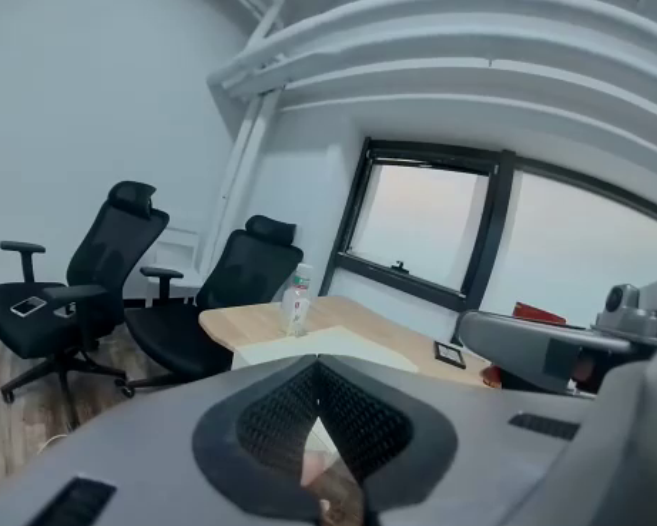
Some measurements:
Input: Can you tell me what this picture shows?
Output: It shows a wide-angle view of a white-walled room with two black mesh office chairs, a light wooden table holding a clear bottle, and a dark-framed window, with grey equipment in the foreground.
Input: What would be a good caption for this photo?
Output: Two black office chairs sit beside a wooden desk near a dark-framed window.
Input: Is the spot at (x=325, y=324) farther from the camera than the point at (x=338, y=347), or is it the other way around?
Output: The spot at (x=325, y=324)
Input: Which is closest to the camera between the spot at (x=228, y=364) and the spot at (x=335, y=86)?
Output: The spot at (x=228, y=364)
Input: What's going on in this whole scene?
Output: The camera looks over grey equipment into a room with white walls and white pipes running near the ceiling. Two black office chairs stand on a wood-look floor to the left, one with a phone-like object on its seat. A light wooden table with a clear bottle and a pale sheet on it sits in front of a dark-framed window.
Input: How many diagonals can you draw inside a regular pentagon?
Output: A regular pentagon has five diagonals.
